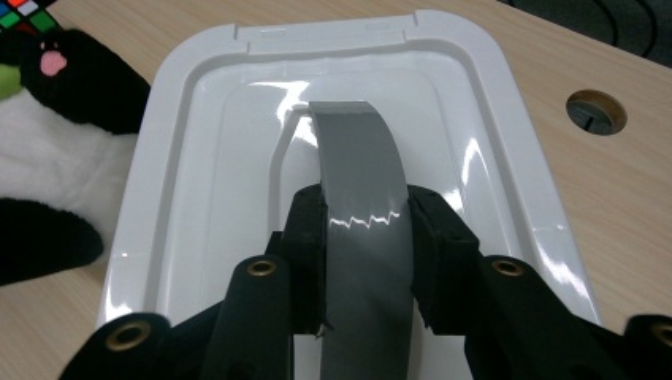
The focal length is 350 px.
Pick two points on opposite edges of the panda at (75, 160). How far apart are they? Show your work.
Actual size ≈ 14.2 cm
Edge pixels: (75, 30), (75, 266)
Size in the image = 266 − 30 = 236 px
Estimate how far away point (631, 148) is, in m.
0.285
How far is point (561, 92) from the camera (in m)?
0.312
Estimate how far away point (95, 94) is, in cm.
18.9
